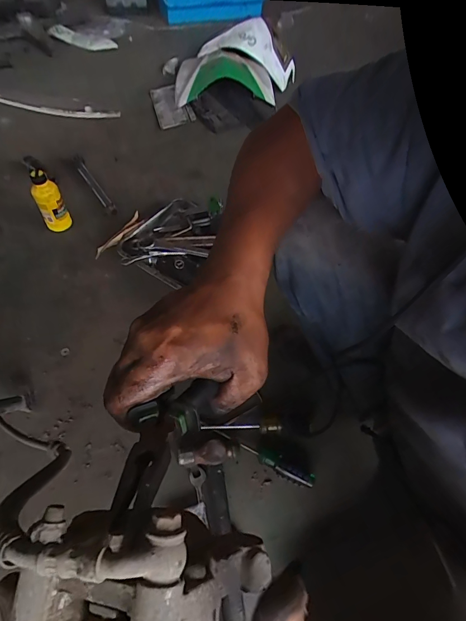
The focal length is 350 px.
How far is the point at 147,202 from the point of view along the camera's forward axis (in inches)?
43.81

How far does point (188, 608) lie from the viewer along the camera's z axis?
125 millimetres

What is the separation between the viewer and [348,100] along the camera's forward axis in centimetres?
29.5

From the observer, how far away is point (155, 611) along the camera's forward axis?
119mm

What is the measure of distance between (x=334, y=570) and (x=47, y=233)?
101.8 centimetres

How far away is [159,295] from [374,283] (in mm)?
540

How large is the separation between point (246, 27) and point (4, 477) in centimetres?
163.9

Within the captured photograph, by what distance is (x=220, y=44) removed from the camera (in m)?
1.370

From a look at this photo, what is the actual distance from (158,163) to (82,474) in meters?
0.946

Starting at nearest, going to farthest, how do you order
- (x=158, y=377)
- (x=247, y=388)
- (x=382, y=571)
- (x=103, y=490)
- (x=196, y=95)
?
(x=158, y=377)
(x=247, y=388)
(x=382, y=571)
(x=103, y=490)
(x=196, y=95)

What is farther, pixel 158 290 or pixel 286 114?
pixel 158 290

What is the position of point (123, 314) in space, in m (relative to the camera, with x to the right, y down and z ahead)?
(-0.250, 0.008, 0.812)

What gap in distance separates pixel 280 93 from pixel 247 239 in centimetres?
137.0

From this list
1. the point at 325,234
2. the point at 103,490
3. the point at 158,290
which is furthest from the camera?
the point at 158,290

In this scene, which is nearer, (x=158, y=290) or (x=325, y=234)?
(x=325, y=234)

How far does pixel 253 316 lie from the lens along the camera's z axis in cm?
24.8

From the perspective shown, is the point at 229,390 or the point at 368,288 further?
the point at 368,288

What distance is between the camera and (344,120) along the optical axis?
0.985 feet

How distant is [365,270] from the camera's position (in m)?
0.410

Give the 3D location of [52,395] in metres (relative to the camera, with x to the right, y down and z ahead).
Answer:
(-0.364, 0.170, 0.713)

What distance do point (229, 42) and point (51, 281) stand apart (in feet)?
3.799

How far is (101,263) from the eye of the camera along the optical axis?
2.933ft

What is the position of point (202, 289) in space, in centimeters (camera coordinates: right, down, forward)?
(-2.2, -1.5, 25.1)
